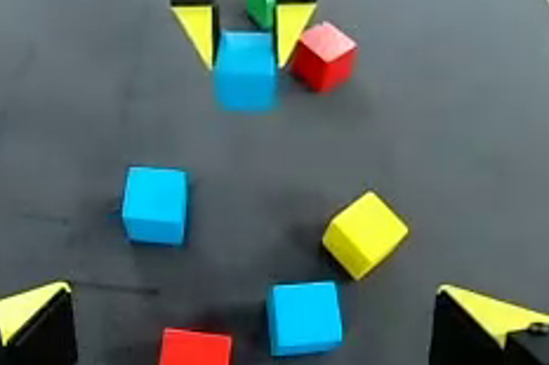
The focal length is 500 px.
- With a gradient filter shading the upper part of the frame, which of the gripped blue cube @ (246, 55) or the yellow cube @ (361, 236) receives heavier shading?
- The gripped blue cube
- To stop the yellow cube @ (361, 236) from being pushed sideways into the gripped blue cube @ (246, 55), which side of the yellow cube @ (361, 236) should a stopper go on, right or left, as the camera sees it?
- Left
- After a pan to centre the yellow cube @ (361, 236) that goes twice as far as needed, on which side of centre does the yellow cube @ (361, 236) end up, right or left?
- Left
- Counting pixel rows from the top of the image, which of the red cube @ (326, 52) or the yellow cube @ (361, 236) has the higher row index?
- The yellow cube
